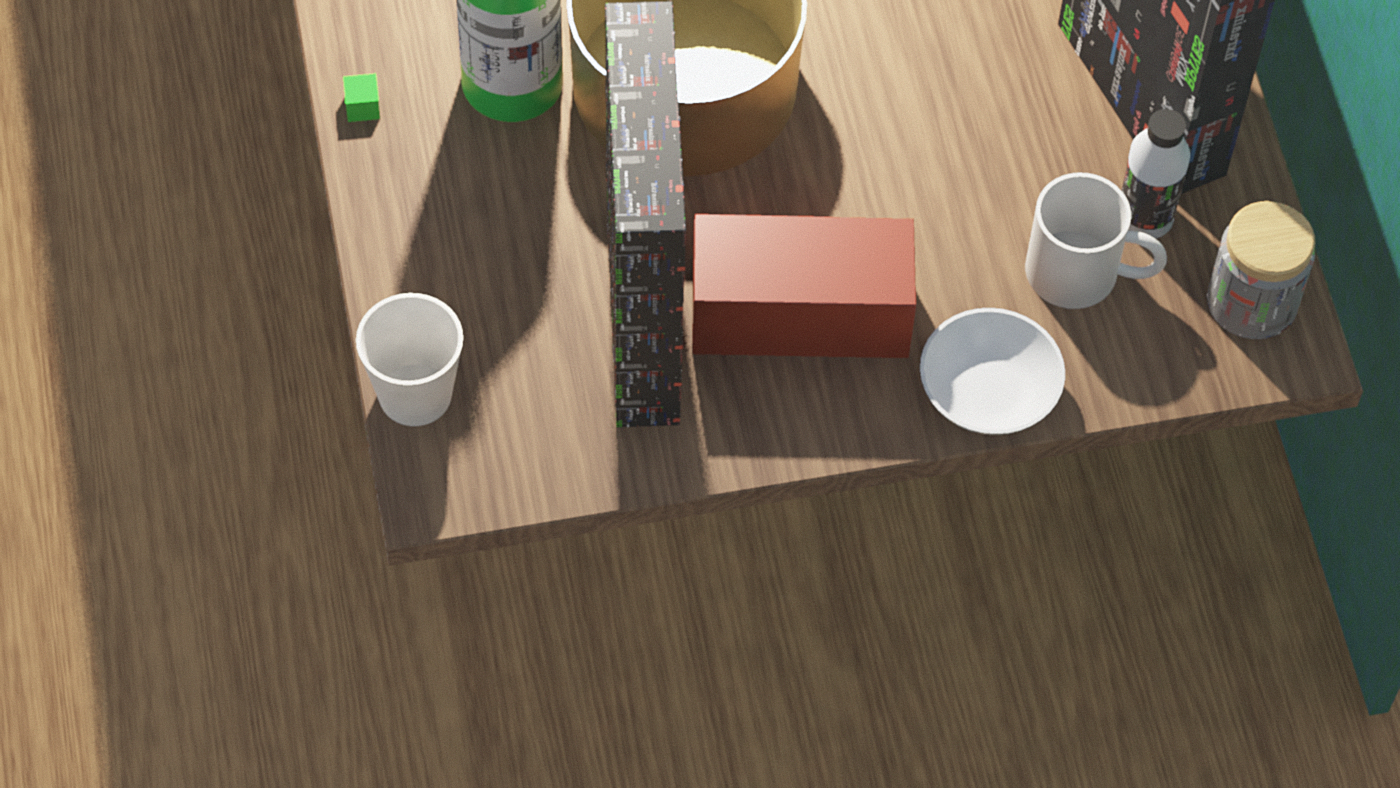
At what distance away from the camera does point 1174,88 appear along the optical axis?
9.311 ft

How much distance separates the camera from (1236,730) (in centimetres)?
343.6

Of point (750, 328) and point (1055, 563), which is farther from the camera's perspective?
point (1055, 563)

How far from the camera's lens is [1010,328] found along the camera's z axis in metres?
2.843

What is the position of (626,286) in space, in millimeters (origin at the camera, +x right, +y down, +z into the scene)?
(-56, -82, 2622)

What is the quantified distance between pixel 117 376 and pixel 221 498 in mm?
186

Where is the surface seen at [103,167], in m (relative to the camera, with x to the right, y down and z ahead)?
(-0.647, -0.246, 3.740)

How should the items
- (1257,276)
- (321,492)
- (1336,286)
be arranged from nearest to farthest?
(1257,276) < (1336,286) < (321,492)

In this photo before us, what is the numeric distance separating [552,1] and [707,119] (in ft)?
0.527

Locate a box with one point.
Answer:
[803,286]

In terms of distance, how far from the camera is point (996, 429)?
280.3cm

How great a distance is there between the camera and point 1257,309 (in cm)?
282.0

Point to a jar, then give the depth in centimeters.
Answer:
(1261, 270), 277.8 centimeters

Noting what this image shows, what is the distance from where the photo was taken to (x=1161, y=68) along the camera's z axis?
2.847m

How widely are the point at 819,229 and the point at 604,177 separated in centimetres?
22.3

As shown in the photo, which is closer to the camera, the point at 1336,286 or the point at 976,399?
the point at 976,399

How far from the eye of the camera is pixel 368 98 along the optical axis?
9.630ft

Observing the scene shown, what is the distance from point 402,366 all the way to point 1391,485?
99.8cm

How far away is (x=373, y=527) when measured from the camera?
3.529 meters
